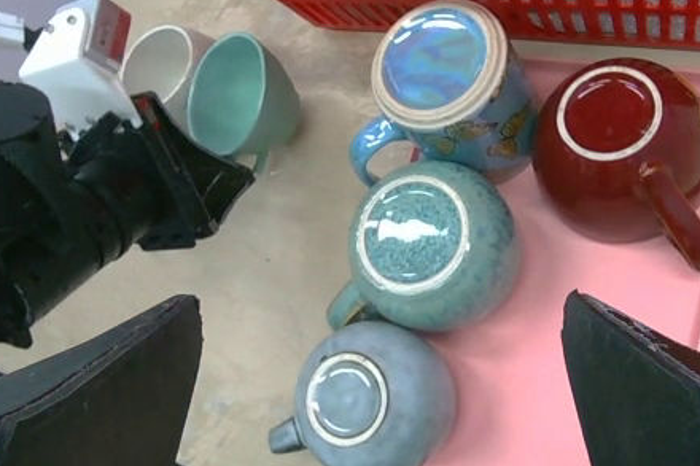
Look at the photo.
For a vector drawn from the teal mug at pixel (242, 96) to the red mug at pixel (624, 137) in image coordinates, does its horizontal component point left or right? Right
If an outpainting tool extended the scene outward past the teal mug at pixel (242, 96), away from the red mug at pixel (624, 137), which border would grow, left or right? Left
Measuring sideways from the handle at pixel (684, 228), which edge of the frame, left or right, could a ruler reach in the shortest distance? Right
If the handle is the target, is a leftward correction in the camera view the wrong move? Yes
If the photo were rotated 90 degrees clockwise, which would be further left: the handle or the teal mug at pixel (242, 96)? The handle
